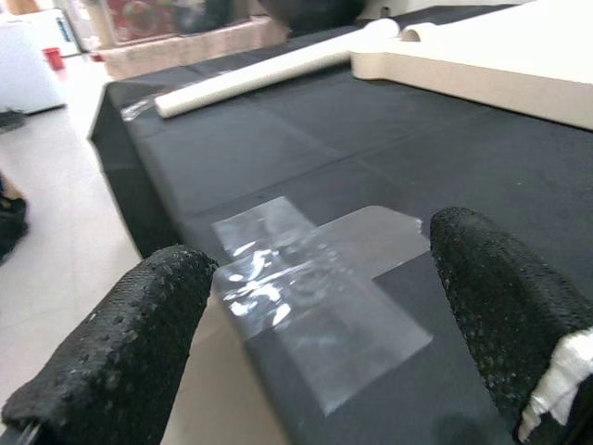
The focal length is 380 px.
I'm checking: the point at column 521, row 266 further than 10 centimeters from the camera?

No.

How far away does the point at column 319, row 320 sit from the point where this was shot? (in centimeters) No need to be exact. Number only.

18

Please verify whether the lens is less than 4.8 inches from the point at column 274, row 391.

No.

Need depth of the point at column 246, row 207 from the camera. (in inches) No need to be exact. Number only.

11

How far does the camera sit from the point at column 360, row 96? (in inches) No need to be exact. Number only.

17

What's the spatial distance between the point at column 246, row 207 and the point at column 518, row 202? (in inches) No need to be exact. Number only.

7

